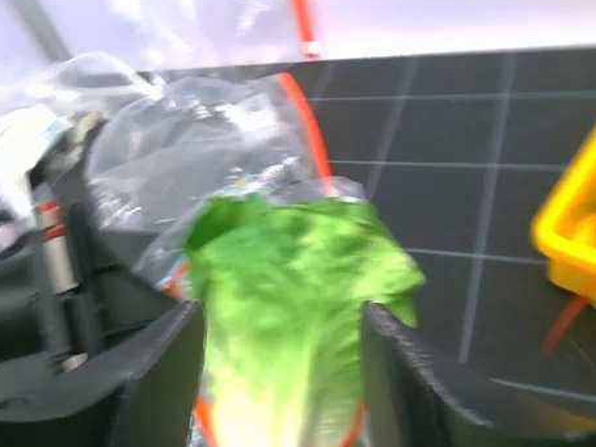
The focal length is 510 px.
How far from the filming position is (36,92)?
0.693 metres

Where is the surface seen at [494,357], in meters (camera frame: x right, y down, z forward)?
(0.140, 0.095, 0.360)

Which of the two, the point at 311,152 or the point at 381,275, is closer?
the point at 381,275

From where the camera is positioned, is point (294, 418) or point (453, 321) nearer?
point (294, 418)

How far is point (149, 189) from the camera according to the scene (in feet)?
1.697

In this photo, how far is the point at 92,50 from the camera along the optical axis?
32.78 inches

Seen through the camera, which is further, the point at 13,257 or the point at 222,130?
the point at 222,130

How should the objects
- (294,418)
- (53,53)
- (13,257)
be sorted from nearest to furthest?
(294,418) → (13,257) → (53,53)

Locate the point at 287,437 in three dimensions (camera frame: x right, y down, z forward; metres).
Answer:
(-0.005, 0.111, 0.259)

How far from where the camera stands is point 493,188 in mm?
466

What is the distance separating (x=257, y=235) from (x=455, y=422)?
0.199 m

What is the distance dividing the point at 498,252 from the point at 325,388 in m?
0.227

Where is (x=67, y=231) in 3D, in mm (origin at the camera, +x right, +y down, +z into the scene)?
(-126, 4, 278)

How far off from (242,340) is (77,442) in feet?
0.647

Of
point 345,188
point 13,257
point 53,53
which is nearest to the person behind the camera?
point 13,257

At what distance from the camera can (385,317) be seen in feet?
0.425

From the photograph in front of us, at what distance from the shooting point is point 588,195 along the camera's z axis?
0.382 m

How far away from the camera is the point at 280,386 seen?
0.256 m

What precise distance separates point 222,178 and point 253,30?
0.251 m

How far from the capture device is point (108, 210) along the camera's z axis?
49.2cm

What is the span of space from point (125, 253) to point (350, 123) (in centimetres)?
28.0

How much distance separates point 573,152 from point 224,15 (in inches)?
17.05

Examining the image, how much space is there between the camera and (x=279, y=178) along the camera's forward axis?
49.3 centimetres
